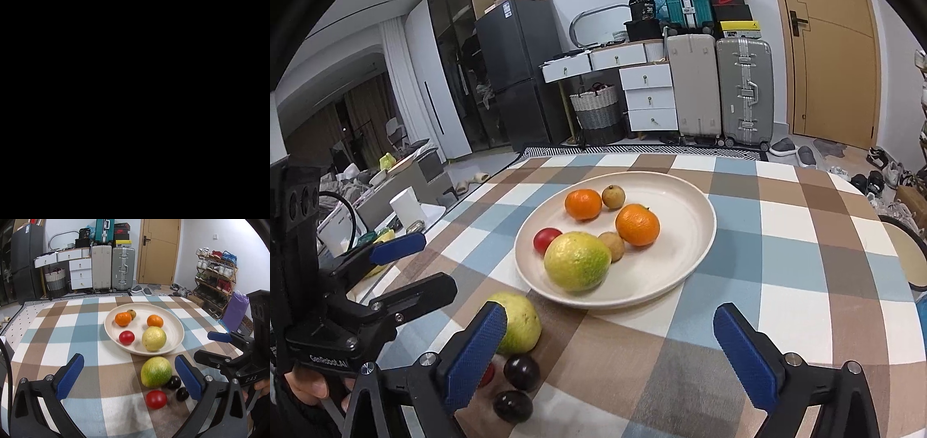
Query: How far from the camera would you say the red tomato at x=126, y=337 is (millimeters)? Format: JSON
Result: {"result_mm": 241}
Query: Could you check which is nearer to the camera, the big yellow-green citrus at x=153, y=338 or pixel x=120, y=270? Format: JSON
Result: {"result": "big yellow-green citrus at x=153, y=338"}
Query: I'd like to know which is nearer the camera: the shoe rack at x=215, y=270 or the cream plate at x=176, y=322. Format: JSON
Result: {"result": "cream plate"}
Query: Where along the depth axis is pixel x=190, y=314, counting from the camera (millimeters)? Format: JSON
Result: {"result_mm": 423}
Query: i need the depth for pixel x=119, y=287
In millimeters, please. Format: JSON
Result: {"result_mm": 1747}
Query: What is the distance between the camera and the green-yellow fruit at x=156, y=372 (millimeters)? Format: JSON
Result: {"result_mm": 159}
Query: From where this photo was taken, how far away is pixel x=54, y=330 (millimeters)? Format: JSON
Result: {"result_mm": 265}
